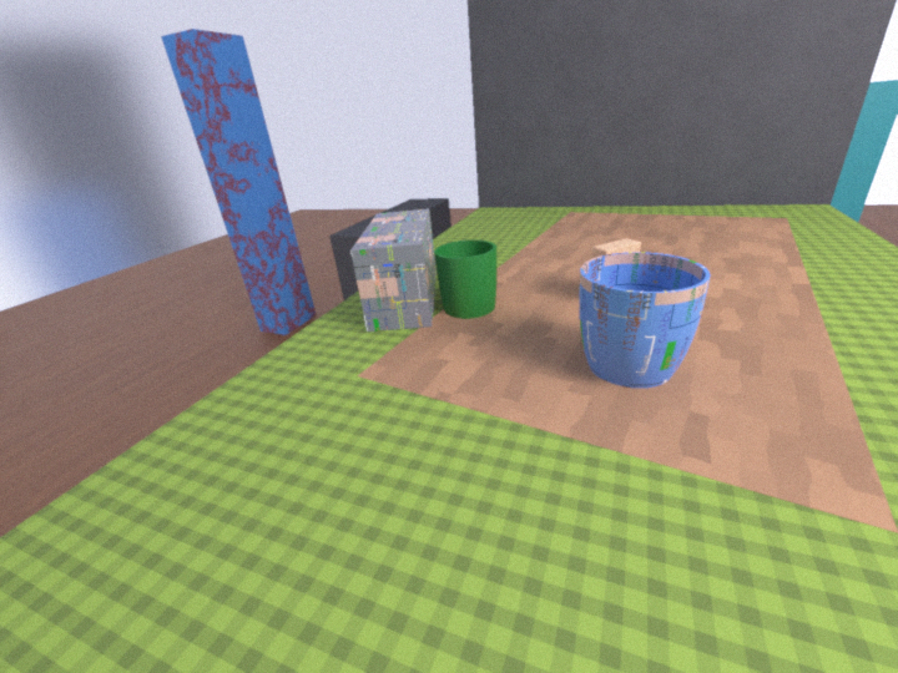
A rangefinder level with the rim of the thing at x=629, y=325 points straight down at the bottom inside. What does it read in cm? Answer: ~8.3cm.
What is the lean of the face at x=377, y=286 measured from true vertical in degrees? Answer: ~0°.
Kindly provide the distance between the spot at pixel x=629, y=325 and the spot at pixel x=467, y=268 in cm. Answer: ~18.6cm.
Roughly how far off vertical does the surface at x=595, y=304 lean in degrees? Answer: ~1°.
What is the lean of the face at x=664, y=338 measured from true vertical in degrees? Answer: ~4°.
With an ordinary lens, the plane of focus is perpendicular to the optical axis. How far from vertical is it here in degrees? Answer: ~28°.
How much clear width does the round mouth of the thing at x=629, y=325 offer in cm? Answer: ~8.3cm.
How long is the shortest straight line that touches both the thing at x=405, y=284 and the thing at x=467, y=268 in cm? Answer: ~0.8cm.
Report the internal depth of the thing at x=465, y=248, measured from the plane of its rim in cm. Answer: ~6.2cm.
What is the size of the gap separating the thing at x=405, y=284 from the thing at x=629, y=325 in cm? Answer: ~15.6cm.
